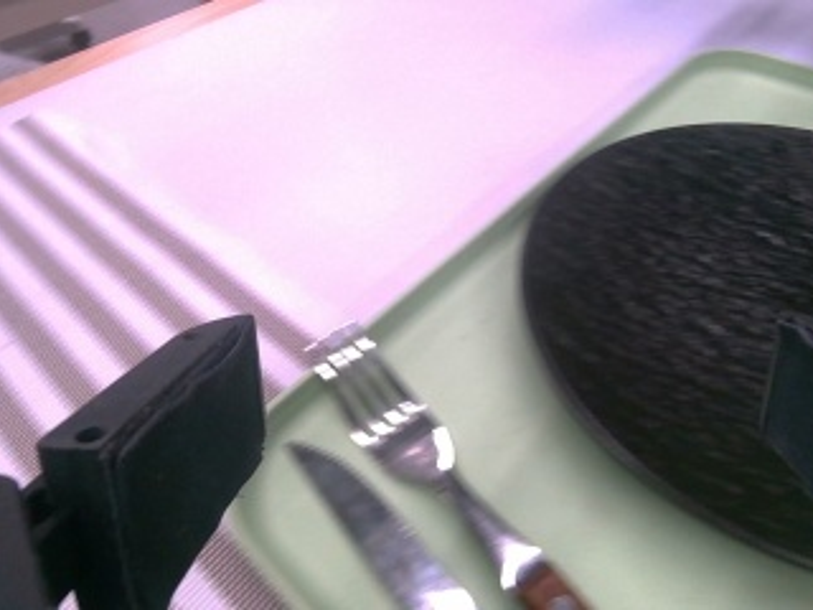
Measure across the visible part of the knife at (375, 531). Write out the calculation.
True span ≈ 1.4 cm
Opposite edges: (358, 547), (394, 515)
Apparent span = √((394 - 358)² + (547 - 515)²) = 48 px
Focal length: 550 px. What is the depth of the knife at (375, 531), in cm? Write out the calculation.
Depth = focal length × true span / apparent span = 550 × 1.4 / 48 = 16.0 cm
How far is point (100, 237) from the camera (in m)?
0.271
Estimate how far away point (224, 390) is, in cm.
8.1
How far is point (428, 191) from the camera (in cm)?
28.5
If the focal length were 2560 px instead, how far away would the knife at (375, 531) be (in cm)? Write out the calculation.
Depth = focal length × true span / apparent span = 2560 × 1.4 / 48 = 74.7 cm
